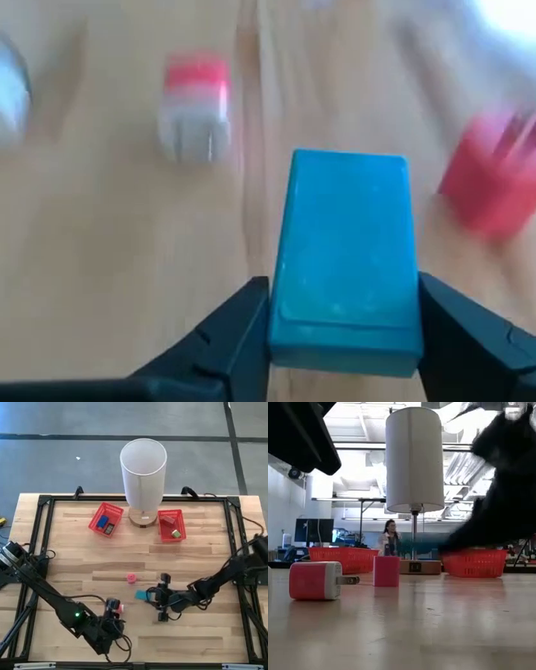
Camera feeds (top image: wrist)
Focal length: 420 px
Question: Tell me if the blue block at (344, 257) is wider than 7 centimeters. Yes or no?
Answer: No

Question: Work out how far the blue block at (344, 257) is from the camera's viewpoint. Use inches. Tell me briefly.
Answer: The depth of the blue block at (344, 257) is 3.8 inches.

